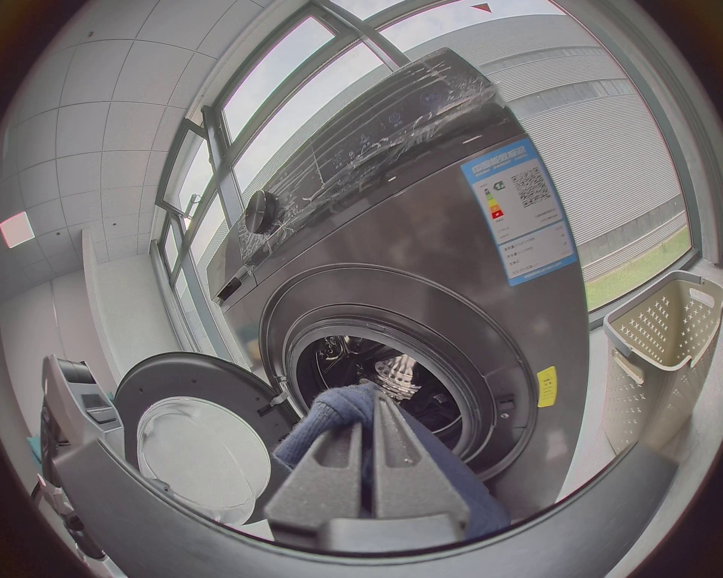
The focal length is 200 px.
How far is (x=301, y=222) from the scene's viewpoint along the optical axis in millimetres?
216

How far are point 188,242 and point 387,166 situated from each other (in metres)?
2.871

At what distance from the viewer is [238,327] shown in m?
0.377

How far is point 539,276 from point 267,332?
390mm

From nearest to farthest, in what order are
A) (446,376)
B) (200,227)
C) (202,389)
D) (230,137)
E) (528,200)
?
(528,200) < (446,376) < (202,389) < (230,137) < (200,227)

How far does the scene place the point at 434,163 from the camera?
0.472ft

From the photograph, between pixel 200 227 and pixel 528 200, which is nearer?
pixel 528 200

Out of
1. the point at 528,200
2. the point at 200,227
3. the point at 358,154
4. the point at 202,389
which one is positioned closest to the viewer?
the point at 528,200

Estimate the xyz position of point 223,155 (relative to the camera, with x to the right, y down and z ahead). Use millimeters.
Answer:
(-1224, -1177, 1287)

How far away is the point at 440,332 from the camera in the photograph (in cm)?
19.1

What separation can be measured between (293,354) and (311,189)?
251mm

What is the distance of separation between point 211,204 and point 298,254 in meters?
2.080

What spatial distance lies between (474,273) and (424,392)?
33.0 cm

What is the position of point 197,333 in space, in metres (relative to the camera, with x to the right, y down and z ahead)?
(-2.410, 0.656, 2.278)

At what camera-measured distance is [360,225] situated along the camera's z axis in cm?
19.0

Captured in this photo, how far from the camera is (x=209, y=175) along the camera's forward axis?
138.8cm

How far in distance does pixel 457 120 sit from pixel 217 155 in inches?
79.75

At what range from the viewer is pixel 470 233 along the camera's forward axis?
0.149 metres

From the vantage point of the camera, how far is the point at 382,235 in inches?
7.27

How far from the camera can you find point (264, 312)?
0.310m

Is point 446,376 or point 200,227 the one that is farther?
point 200,227

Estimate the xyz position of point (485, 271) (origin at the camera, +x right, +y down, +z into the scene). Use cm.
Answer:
(10.6, -1.5, 15.1)

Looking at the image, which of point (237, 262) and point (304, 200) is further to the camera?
point (237, 262)
